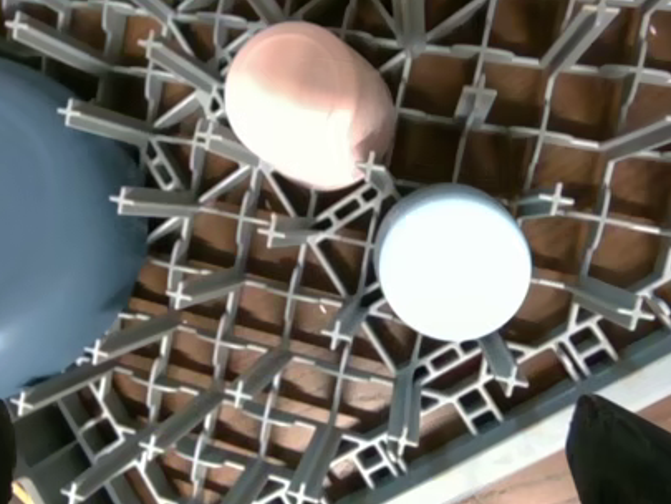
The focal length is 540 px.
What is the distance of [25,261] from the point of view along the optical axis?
0.25 m

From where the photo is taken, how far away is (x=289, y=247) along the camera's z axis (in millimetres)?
325

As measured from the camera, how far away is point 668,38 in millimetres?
287

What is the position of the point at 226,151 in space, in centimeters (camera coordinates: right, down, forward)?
(-5.7, -5.2, 27.5)

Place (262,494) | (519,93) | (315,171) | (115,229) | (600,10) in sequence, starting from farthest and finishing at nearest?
(262,494), (519,93), (115,229), (315,171), (600,10)

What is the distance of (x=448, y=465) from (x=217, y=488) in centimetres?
14.9

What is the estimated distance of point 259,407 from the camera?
32.4 centimetres

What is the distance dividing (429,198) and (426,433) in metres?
0.17

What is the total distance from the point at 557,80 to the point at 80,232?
10.40 inches

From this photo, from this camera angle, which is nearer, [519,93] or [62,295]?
[62,295]

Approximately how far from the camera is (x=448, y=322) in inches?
8.29

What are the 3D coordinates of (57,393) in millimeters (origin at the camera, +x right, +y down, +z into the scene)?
(-151, 77, 281)

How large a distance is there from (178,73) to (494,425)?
10.05 inches

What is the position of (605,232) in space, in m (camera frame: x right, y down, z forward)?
(0.144, -0.010, 0.298)

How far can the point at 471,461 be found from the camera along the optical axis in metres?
0.29

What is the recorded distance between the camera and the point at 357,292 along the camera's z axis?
0.31m

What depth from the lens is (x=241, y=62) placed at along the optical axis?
21.8cm

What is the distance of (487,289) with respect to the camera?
0.678ft

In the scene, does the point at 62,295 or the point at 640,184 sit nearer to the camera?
the point at 62,295

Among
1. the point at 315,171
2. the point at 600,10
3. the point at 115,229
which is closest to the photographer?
the point at 600,10

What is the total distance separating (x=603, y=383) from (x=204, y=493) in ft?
0.81

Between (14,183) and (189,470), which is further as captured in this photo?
(189,470)

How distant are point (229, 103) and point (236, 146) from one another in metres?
0.06
